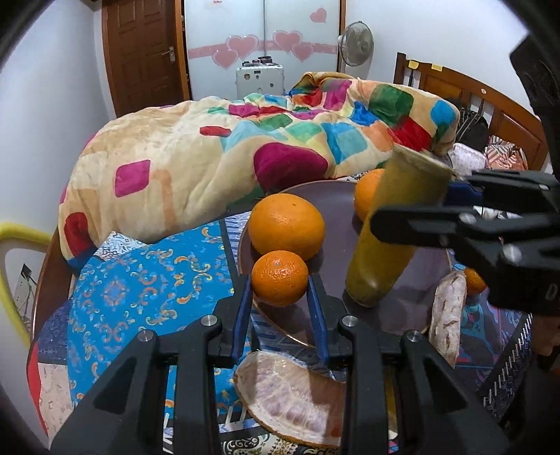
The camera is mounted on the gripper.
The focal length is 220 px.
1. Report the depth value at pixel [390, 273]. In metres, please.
0.112 metres
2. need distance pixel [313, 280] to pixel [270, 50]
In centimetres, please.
205.4 centimetres
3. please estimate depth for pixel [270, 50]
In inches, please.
56.4 inches
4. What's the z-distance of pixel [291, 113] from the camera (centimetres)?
61.1 centimetres
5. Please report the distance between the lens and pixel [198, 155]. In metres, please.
0.404 metres
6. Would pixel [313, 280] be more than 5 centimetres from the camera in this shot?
yes
